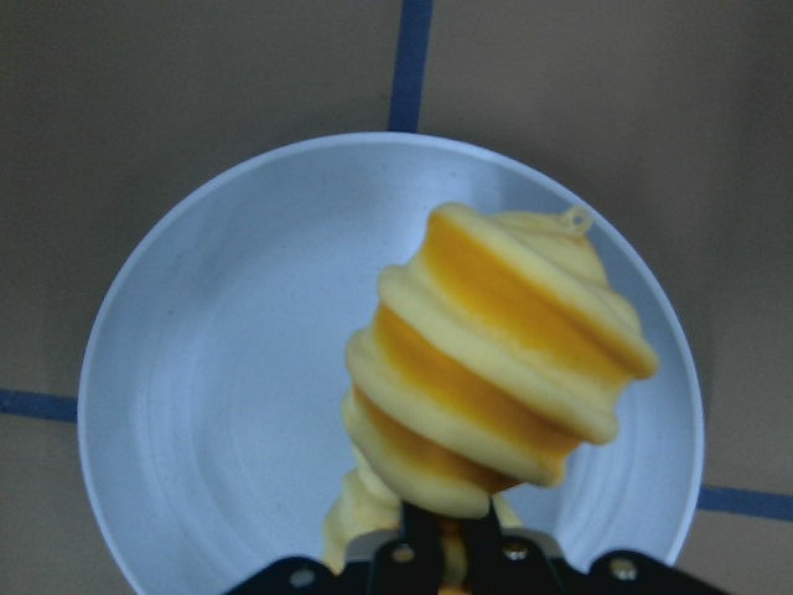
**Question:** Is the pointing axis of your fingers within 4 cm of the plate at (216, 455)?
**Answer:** No

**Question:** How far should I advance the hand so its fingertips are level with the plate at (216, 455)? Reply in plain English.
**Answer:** Ignoring sideways offset, the plate at (216, 455) is ahead of the fingertips along the gripper's pointing direction by 5.2 cm.

